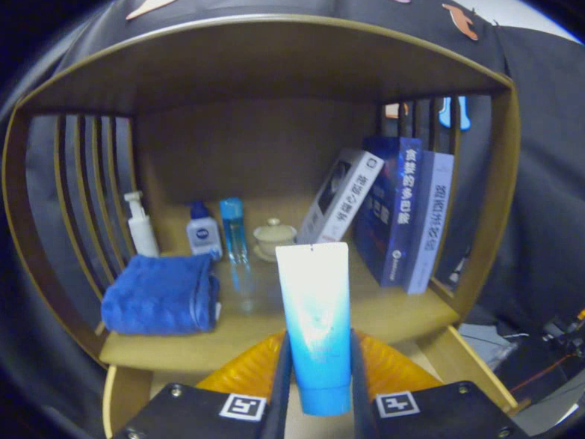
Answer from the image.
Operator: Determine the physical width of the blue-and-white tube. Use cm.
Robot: roughly 3 cm
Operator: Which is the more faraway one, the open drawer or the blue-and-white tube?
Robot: The open drawer is deeper.
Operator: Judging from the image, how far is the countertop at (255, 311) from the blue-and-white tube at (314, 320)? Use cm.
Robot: Straight line: 25 cm.
